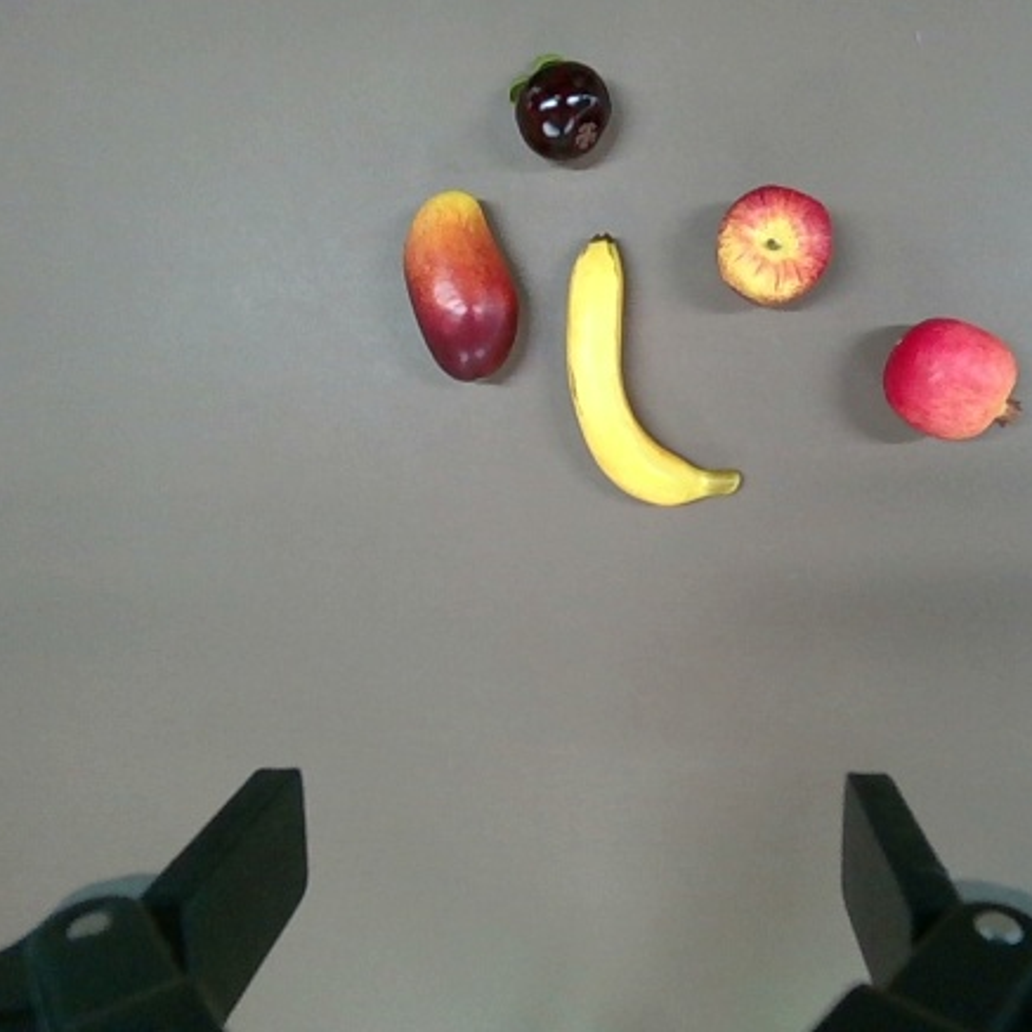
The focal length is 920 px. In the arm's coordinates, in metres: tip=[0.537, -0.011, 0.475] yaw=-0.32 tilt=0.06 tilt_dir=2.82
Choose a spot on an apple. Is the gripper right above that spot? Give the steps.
Apple: at (773, 246)
Spot straight below the gripper: (657, 506)
Error right in the image ≈ 0.074 m
Error up in the image ≈ 0.164 m
Image right, in the arm's axes = (cos(yaw), sin(yaw)) = (cos(-0.32), sin(-0.32)) = (0.949, -0.315)
Image up, in the arm's axes = (-sin(yaw), cos(yaw)) = (0.315, 0.949)
Move = error right * image right + error up * image up = 0.074 * (0.949, -0.315) + 0.164 * (0.315, 0.949) = (0.122, 0.132) m
Target = tip + move = (0.537, -0.011) + (0.122, 0.132) = (0.659, 0.121) m
Length of the move = sqrt(0.122^2 + 0.132^2) = 0.180 m
Lined up (within 0.02 m)? 0.180 >= 0.02, so no
